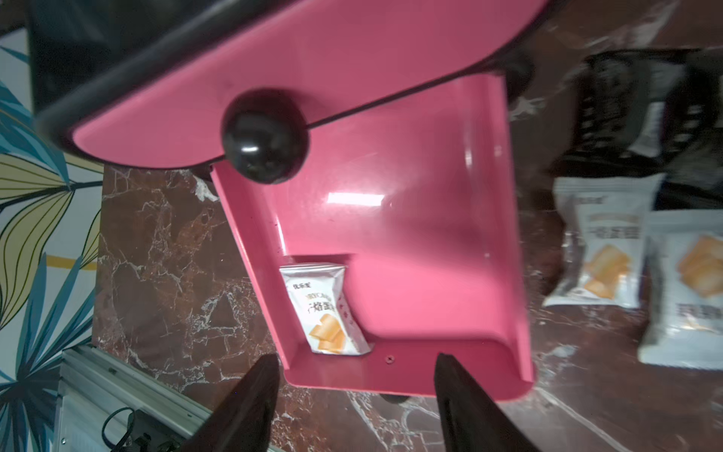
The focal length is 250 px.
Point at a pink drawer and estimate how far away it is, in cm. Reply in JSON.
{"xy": [411, 234], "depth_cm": 17.2}
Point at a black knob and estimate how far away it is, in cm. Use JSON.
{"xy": [264, 134], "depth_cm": 8.2}
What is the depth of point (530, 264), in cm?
19.3
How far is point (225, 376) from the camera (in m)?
0.304
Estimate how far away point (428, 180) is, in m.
0.157
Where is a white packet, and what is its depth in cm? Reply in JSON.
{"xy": [326, 309], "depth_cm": 18.9}
